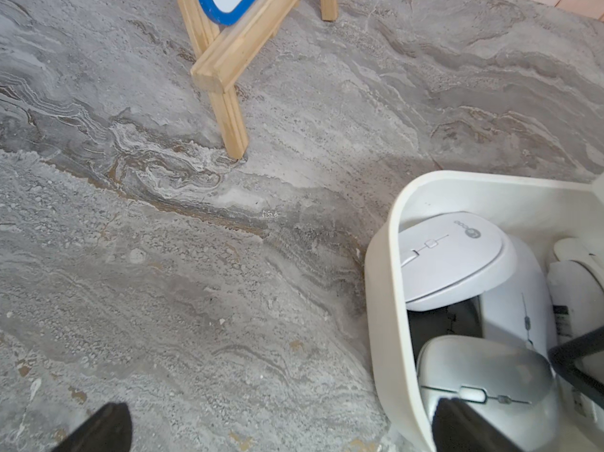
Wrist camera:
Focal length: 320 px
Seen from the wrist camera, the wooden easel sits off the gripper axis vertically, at 90 mm up.
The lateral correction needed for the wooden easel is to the left.
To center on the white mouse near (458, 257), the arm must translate right.
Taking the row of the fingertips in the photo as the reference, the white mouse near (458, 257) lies above it.
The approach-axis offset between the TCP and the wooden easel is 136 mm.
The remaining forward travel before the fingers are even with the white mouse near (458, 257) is 112 mm.
